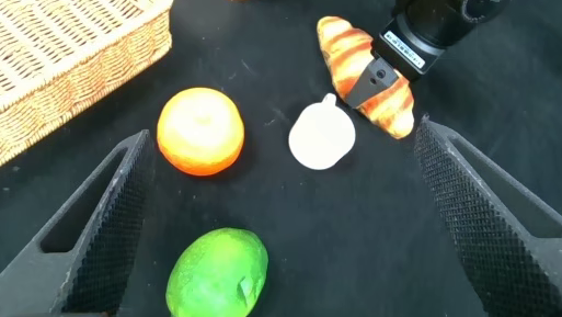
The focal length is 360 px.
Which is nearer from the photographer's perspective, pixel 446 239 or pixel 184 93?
pixel 184 93

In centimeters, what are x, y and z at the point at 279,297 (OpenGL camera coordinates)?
(-0.1, -11.3, -29.0)

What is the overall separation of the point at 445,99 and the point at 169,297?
0.380m

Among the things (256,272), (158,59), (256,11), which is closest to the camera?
(256,272)

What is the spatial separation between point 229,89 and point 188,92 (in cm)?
7.5

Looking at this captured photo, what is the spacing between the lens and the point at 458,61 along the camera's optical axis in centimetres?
47.1

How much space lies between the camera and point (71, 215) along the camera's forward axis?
0.270ft

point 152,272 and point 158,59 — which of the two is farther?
point 158,59

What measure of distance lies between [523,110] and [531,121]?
0.017 metres

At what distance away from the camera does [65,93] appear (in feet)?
0.896

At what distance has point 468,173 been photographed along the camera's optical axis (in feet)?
0.323

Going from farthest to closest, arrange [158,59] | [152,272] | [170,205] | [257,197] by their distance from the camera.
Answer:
1. [158,59]
2. [257,197]
3. [170,205]
4. [152,272]

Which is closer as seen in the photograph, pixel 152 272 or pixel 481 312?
pixel 152 272

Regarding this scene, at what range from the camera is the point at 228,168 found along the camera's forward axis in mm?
324

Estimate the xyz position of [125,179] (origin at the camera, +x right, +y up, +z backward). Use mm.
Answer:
(-42, -6, -94)

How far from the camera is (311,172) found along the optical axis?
347 millimetres

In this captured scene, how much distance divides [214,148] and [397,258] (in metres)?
0.196

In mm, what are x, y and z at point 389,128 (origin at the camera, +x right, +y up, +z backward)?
(114, 32, -383)

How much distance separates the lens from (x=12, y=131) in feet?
0.836

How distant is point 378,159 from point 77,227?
331 millimetres

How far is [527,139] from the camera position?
449 mm

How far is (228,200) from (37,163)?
0.533 feet

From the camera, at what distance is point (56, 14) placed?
12.89 inches
